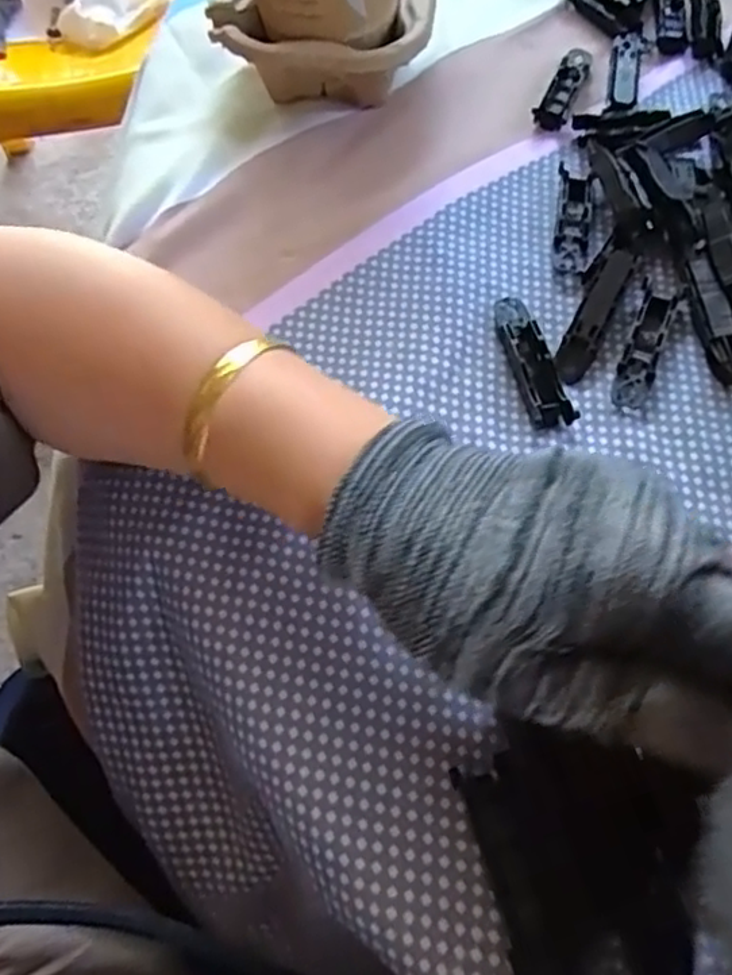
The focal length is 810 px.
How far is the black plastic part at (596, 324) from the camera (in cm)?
33.5
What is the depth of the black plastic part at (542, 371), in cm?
33.0
